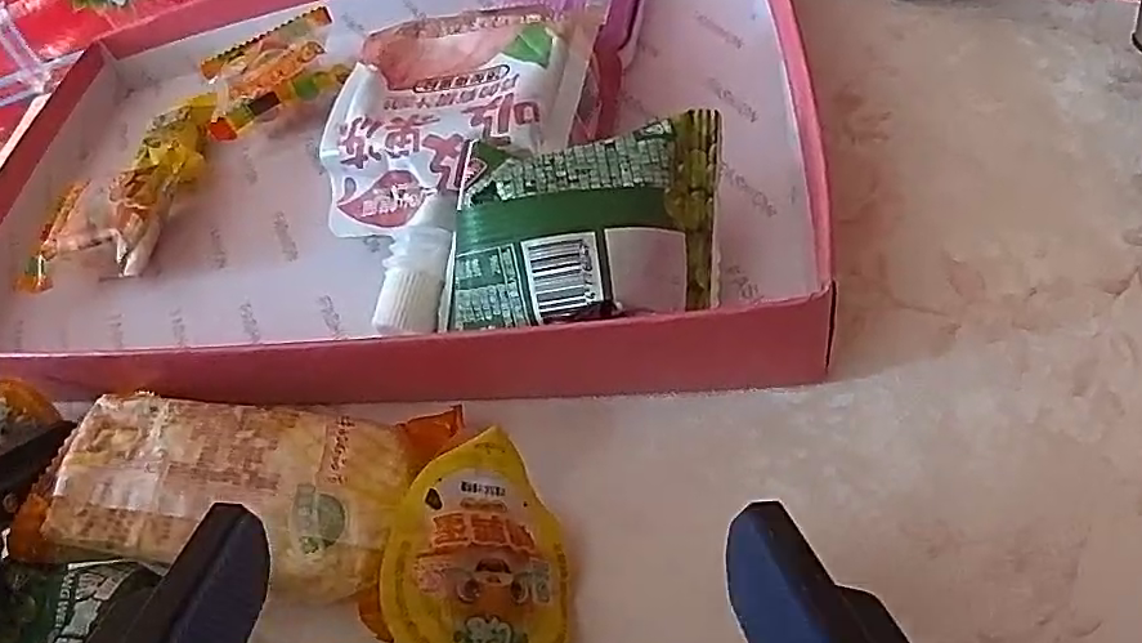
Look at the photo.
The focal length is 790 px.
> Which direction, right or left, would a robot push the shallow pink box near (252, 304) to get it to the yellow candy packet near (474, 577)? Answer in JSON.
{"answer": "right"}
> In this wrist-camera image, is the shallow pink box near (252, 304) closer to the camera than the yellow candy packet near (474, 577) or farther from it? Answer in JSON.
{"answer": "farther"}
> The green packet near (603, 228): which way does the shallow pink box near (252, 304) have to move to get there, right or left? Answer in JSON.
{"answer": "right"}
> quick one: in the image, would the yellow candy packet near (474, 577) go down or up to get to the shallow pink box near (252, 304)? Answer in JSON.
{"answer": "up"}
